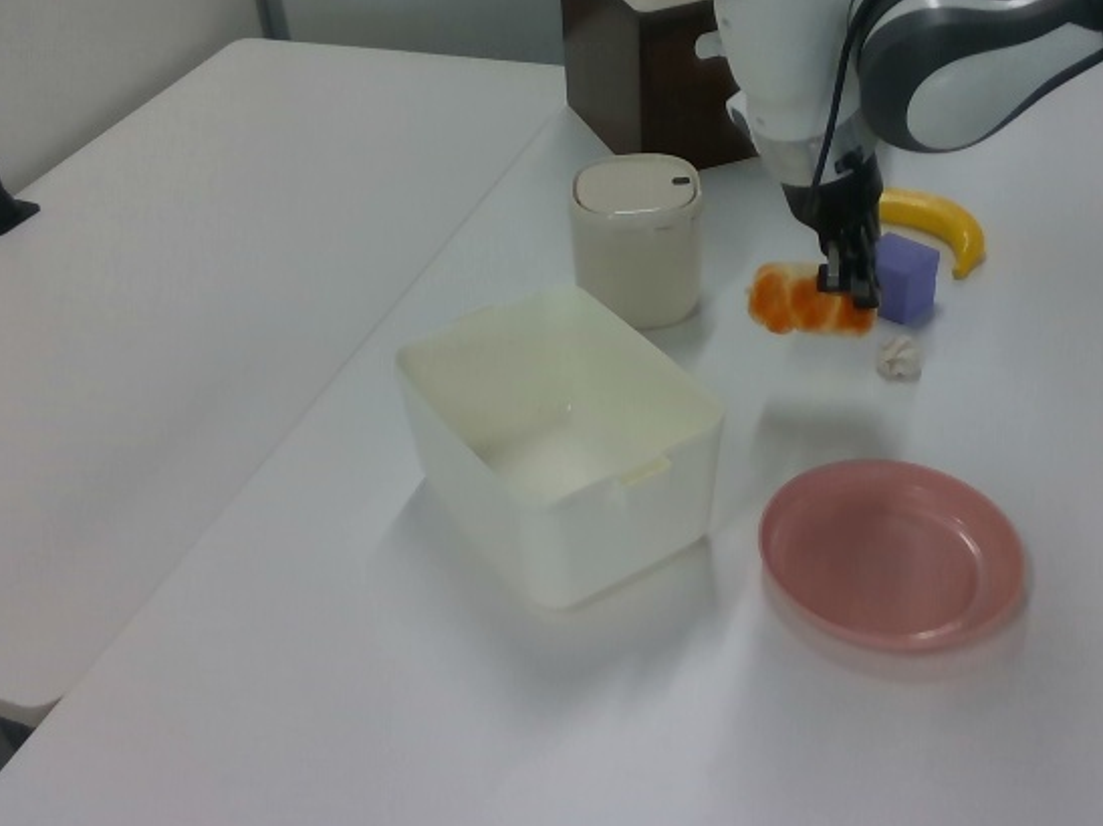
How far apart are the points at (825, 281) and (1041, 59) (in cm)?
27.0
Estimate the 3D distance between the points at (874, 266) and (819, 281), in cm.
9.2
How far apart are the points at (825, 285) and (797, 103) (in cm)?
17.3
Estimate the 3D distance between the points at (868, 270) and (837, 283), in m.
0.06
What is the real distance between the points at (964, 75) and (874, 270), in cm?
32.0
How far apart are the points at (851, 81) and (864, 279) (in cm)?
20.6
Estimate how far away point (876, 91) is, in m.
0.77
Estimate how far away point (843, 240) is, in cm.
96.5
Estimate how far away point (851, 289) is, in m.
0.98
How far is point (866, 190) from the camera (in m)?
0.94
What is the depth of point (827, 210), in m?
0.94
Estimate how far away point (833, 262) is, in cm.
97.2
